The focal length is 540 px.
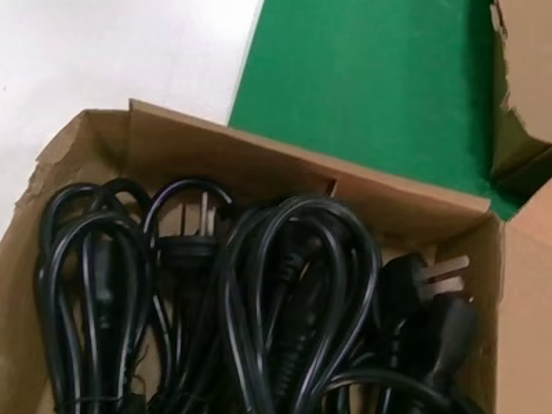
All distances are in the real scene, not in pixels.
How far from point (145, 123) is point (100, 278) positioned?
0.228 feet

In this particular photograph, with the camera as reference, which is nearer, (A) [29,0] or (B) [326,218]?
(B) [326,218]

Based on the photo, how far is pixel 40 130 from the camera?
279mm

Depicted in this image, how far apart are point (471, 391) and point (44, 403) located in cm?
18.6

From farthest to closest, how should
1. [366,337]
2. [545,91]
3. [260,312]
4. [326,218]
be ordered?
[545,91], [366,337], [326,218], [260,312]

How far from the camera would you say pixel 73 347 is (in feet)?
0.679

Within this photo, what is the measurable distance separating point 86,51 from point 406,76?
199 millimetres

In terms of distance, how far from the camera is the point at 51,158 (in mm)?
233

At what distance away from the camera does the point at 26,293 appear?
0.224 metres

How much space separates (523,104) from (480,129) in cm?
4.4

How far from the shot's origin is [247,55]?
33.0 cm

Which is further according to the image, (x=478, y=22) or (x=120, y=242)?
(x=478, y=22)

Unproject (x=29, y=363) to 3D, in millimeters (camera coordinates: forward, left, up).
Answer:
(227, 105, -67)

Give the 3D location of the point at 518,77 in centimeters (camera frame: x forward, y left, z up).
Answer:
(37.8, -16.8, 9.0)

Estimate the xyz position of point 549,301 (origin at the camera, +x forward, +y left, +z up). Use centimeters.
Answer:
(26.1, -13.1, -4.5)

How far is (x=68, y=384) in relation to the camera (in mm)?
202

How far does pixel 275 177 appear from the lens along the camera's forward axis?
0.847 feet

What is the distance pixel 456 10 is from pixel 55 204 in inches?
12.15

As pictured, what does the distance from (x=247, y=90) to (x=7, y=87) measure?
5.18 inches

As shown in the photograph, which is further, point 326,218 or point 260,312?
point 326,218

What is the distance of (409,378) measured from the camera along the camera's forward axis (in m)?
0.223

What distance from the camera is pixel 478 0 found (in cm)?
39.9

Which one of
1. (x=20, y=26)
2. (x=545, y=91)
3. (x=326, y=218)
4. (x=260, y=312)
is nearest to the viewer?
(x=260, y=312)
